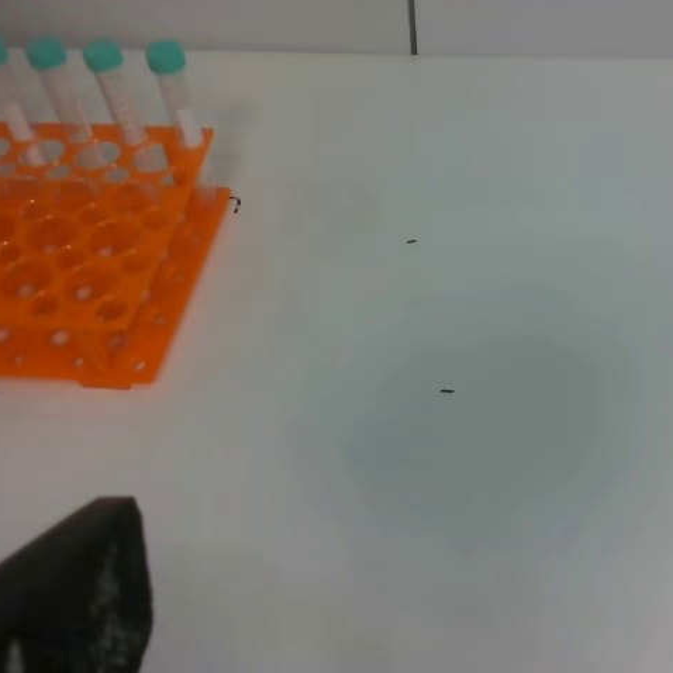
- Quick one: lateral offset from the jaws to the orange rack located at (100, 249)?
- Left by 0.203 metres.
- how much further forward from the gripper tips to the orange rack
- Around 0.386 metres.
